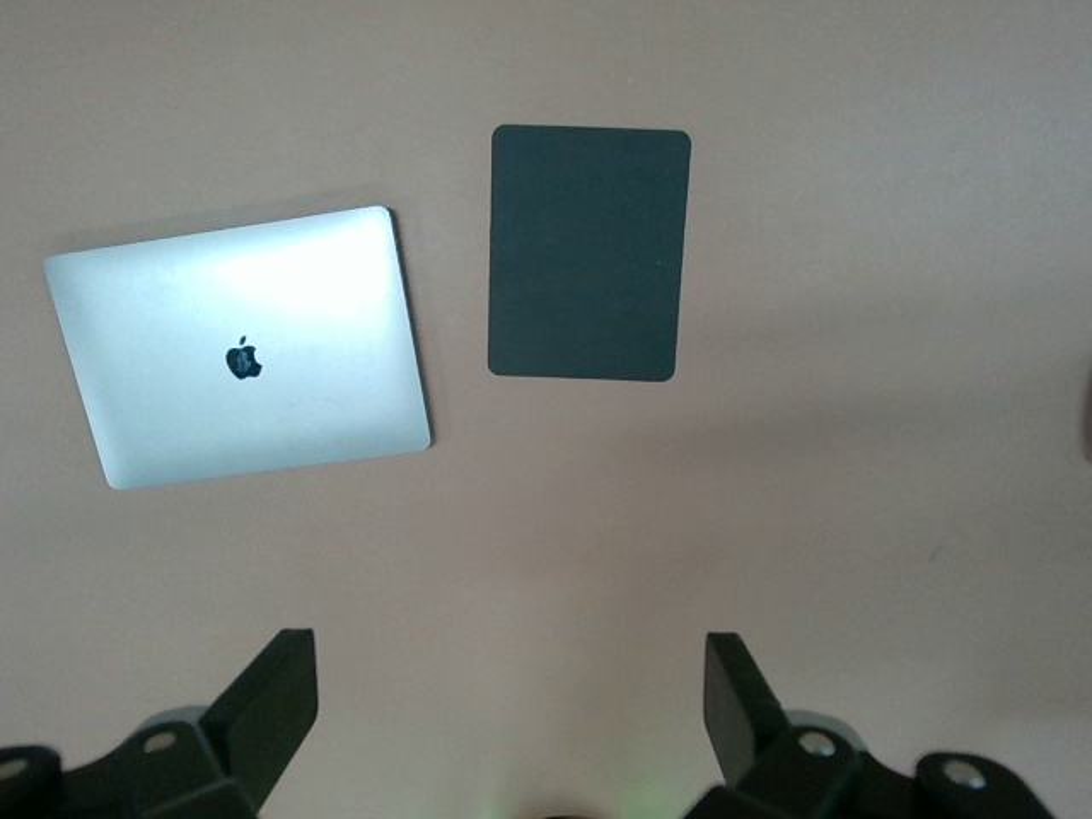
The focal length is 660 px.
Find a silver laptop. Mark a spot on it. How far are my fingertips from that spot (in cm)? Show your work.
Where the fingertips would meet: pixel (509, 666), depth ~ 16.4 cm
Silver laptop: pixel (236, 350), depth ~ 57.8 cm
Ahead = object depth - fingertip depth = 57.8 - 16.4 = 41.4 cm
Right of the fingertips ~ -26.6 cm
Down from the fingertips ~ -12.0 cm
Distance = sqrt(ahead**2 + right**2 + down**2) = sqrt(41.4**2 + (-26.6)**2 + (-12.0)**2) = 50.7 cm
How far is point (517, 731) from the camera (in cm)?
66.3
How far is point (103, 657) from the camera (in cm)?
65.0
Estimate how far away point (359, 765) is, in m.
0.672
